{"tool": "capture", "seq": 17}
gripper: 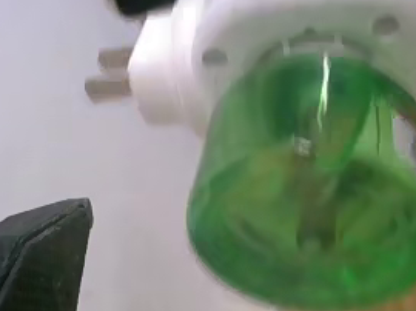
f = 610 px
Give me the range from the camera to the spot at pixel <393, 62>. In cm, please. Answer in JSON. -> {"value_cm": 11.7}
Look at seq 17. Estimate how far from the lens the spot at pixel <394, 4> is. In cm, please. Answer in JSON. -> {"value_cm": 11.2}
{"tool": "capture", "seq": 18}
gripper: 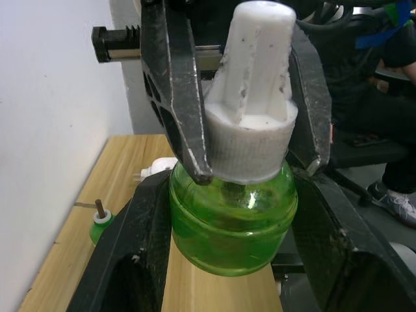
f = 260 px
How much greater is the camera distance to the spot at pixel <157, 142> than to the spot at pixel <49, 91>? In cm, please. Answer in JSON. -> {"value_cm": 19.4}
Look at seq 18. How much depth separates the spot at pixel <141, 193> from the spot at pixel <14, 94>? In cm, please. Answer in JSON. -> {"value_cm": 21.3}
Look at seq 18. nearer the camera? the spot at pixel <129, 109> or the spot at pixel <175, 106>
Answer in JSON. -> {"value": "spot at pixel <175, 106>"}
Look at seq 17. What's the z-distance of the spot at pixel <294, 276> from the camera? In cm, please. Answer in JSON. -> {"value_cm": 10.4}
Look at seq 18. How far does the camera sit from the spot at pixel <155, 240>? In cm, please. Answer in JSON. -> {"value_cm": 6.3}
